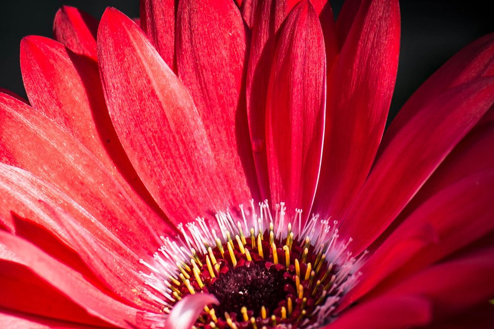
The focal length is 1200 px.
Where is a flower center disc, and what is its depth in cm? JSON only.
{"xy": [255, 288], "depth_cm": 19.4}
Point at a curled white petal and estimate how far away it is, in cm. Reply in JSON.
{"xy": [185, 318], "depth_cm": 15.1}
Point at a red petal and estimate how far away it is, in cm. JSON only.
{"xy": [456, 219], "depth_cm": 14.6}
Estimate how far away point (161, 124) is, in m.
0.184
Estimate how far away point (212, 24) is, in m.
0.177
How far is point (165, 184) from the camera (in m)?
0.190
